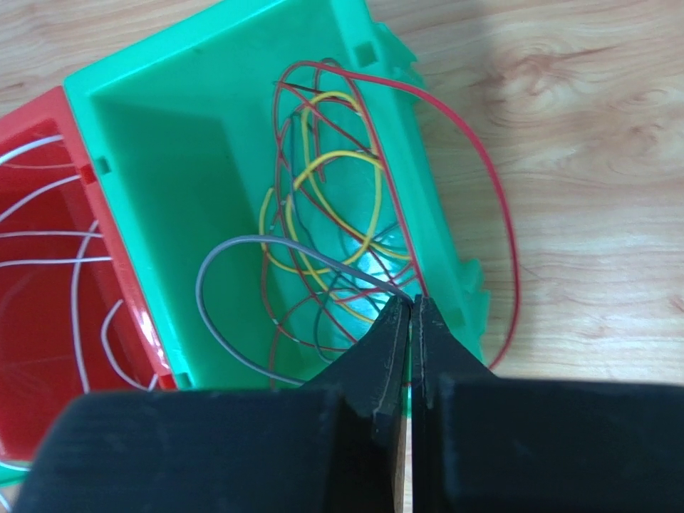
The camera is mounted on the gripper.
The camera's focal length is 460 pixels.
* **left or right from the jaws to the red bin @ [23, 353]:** Left
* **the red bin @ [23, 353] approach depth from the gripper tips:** 2.9 cm
